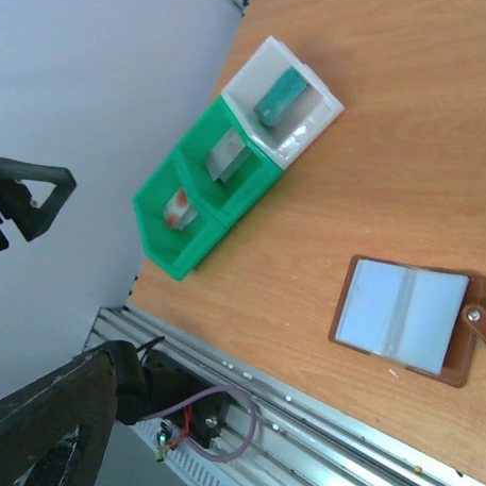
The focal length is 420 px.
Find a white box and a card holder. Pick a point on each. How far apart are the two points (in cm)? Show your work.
White box: pixel (317, 107), depth ≈ 56.3 cm
Card holder: pixel (478, 323), depth ≈ 36.8 cm
Offset in the image plane ≈ 28.1 cm
Depth offset = 56.3 − 36.8 = 19.5 cm
Straight-line distance = √(offset in the image plane² + depth offset²) = √(28.1² + 19.5²) = 34.2 cm
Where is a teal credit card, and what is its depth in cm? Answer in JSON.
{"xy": [290, 86], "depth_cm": 65.0}
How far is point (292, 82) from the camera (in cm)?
65.0
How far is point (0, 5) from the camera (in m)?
0.633
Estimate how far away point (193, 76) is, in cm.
88.4
